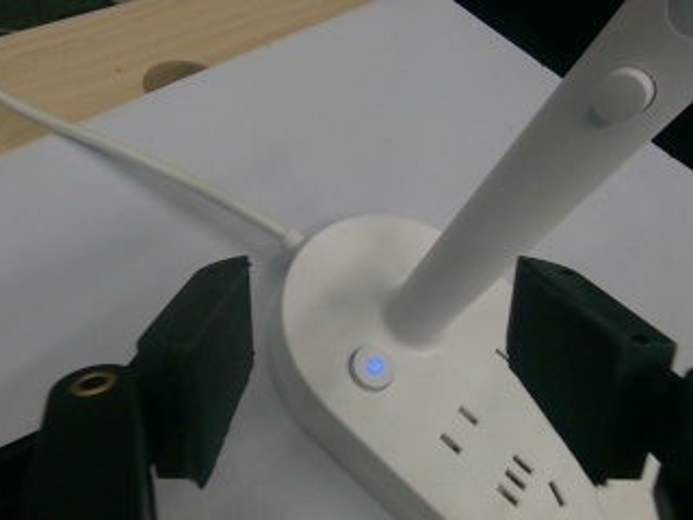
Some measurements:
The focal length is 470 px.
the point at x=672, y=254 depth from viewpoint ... 30.2 centimeters.
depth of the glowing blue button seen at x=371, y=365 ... 16.2 centimeters.
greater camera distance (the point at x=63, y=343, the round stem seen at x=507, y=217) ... The point at x=63, y=343.
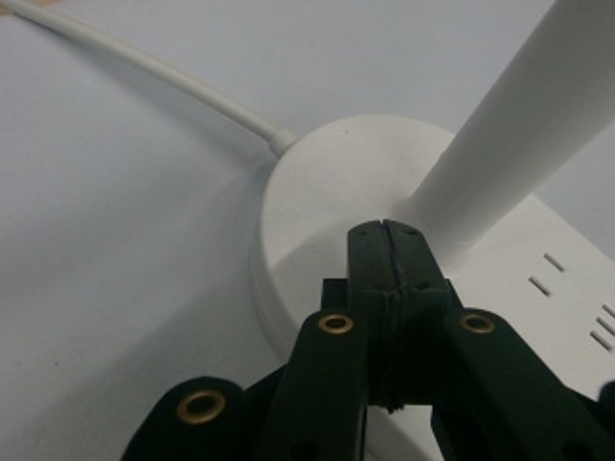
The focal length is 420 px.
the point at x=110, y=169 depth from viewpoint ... 15.0 centimeters.
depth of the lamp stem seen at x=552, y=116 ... 7.1 centimeters.
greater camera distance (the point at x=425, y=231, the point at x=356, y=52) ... The point at x=356, y=52.
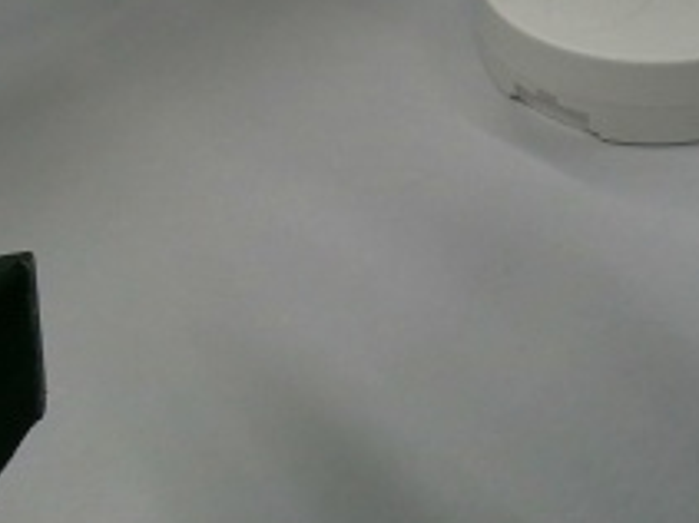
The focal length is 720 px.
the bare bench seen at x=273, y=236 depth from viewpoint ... 20.8 centimeters.
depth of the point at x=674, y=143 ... 19.5 centimeters.
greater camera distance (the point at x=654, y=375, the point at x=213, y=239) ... The point at x=213, y=239.
